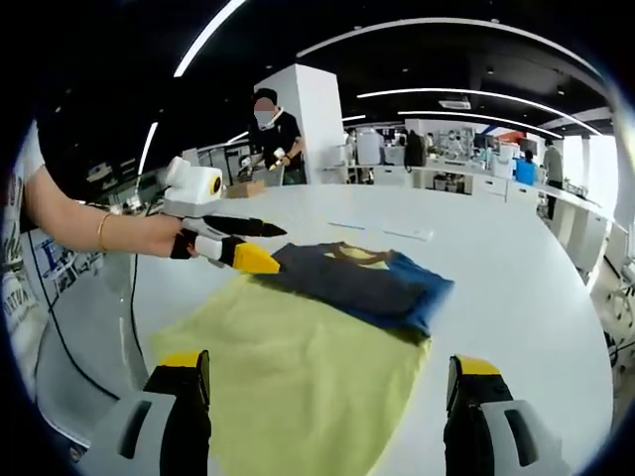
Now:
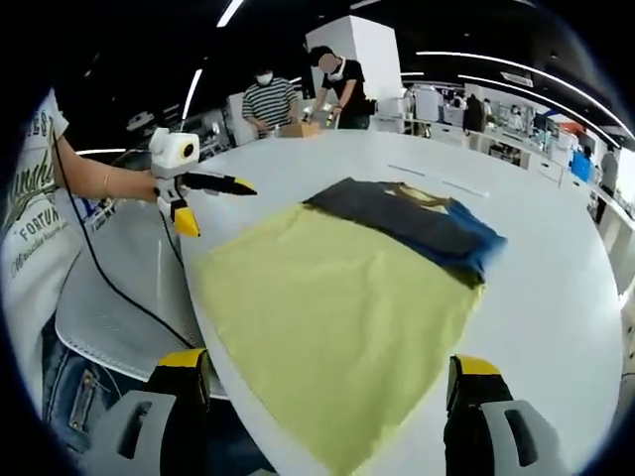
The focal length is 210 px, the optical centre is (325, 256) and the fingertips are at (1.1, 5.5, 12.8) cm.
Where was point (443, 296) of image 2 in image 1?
[386, 359]
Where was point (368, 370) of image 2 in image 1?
[318, 448]
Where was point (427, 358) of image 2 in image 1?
[375, 426]
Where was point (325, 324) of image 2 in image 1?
[273, 404]
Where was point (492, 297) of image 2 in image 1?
[441, 346]
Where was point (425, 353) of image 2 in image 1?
[373, 421]
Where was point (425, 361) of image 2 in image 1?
[373, 430]
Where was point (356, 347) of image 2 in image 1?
[304, 424]
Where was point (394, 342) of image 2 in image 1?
[341, 415]
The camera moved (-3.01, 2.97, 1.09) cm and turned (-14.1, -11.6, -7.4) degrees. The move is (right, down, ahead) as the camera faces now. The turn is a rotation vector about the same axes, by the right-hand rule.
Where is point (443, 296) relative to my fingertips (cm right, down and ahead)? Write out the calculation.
Same point in image 1: (386, 359)
Lens distortion: too large to triangulate
Estimated depth ≈ 20.2 cm
Right of the camera ≈ 12.8 cm
Down from the camera ≈ 4.3 cm
From the fingertips = (right, down, depth) - fingertips = (12.8, 4.3, 20.2) - (1.1, 5.5, 12.8) = (11.7, -1.2, 7.4) cm
Between the fingers? no
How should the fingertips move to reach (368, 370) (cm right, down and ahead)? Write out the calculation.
Same point in image 1: (318, 448)
Lens distortion: too large to triangulate
Estimated depth ≈ 15.4 cm
Right of the camera ≈ 3.5 cm
Down from the camera ≈ 9.4 cm
From the fingertips = (right, down, depth) - fingertips = (3.5, 9.4, 15.4) - (1.1, 5.5, 12.8) = (2.4, 3.9, 2.6) cm
Between the fingers? no
